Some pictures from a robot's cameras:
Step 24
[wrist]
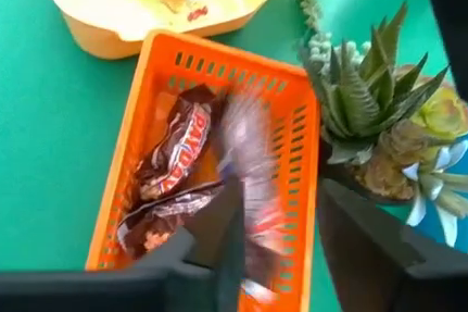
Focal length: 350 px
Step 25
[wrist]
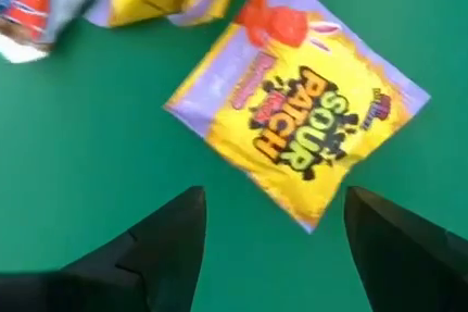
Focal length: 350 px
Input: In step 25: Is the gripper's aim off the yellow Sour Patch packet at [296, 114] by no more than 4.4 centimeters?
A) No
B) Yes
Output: B)
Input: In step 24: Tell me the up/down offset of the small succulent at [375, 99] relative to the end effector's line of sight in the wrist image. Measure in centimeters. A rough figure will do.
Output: 1 centimeter up.
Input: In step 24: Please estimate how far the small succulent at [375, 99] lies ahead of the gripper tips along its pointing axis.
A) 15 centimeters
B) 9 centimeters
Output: B)
